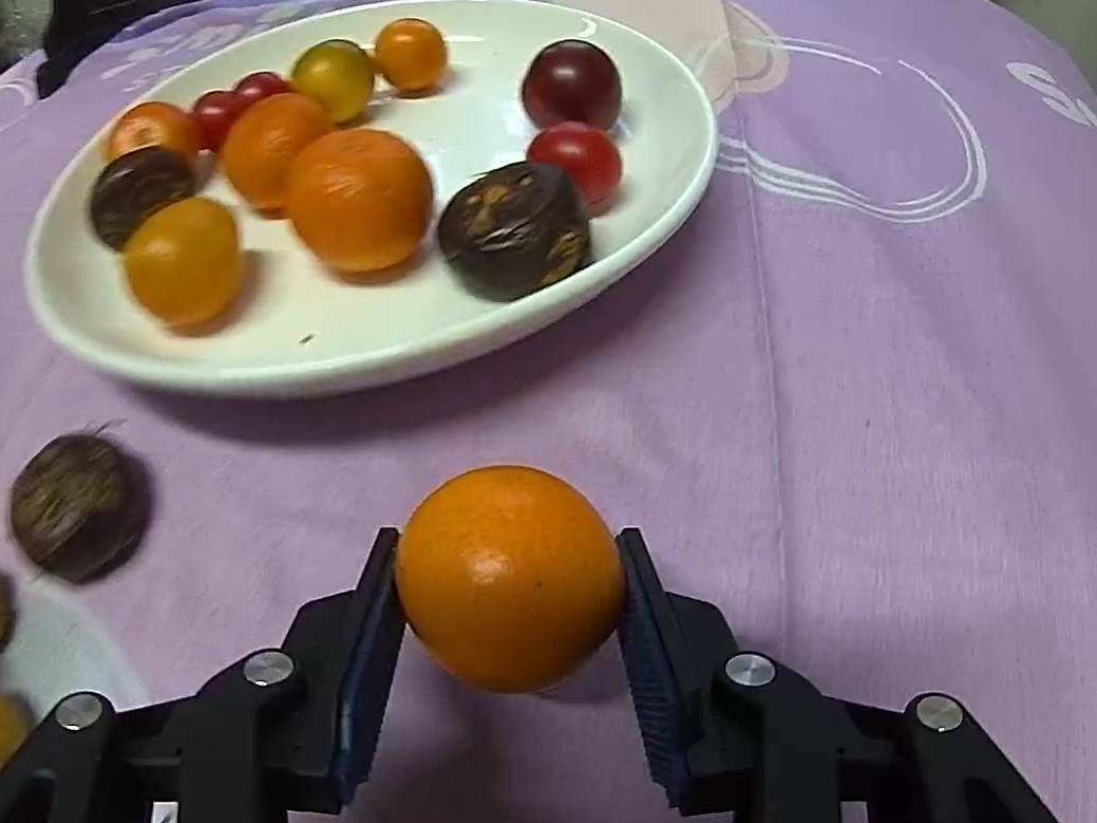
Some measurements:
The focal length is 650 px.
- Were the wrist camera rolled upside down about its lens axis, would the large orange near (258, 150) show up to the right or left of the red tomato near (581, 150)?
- Right.
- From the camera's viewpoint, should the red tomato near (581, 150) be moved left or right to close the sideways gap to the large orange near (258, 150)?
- Left.
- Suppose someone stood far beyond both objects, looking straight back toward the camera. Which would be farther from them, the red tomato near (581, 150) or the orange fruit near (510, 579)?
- The orange fruit.
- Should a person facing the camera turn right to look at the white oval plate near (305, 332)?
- Yes.
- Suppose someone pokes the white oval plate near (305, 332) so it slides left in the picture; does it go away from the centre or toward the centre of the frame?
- Away from the centre.
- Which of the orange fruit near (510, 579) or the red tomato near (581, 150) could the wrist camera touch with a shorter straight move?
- The orange fruit.
